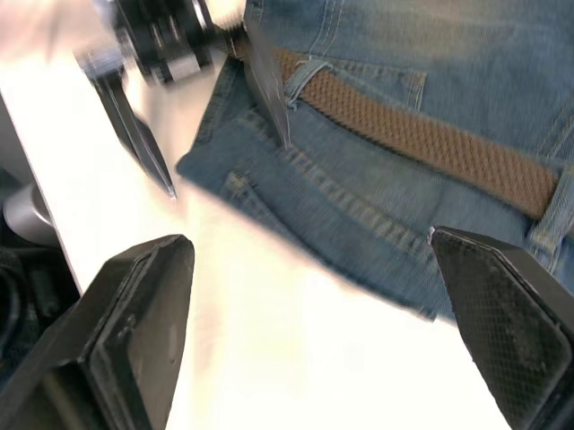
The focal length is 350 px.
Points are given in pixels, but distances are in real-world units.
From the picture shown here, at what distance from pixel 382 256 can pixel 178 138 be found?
158 millimetres

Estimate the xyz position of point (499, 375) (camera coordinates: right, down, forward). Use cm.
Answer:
(4.4, 3.4, 7.2)

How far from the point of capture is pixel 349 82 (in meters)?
0.247

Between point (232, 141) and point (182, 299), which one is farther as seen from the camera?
point (232, 141)

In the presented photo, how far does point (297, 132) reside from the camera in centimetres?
23.5

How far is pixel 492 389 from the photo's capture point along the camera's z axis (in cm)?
7.4

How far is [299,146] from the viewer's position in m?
0.231

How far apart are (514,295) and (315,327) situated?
156 millimetres

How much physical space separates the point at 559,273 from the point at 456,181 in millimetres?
74

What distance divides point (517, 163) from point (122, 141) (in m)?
0.230

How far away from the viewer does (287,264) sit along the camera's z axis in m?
0.219

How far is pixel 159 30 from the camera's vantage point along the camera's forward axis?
0.183 metres

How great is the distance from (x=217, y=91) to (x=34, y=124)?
159 millimetres

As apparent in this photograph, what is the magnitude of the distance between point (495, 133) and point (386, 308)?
0.433ft

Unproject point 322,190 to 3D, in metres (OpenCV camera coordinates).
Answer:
(0.023, -0.013, 0.222)

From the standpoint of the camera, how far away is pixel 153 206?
9.07 inches

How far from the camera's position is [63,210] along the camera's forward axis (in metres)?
0.255

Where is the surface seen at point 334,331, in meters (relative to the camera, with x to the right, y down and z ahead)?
(0.029, 0.070, 0.208)

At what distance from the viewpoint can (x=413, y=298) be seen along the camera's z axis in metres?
0.198

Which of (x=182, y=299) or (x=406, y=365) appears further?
(x=406, y=365)

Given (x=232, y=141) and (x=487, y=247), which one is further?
(x=232, y=141)
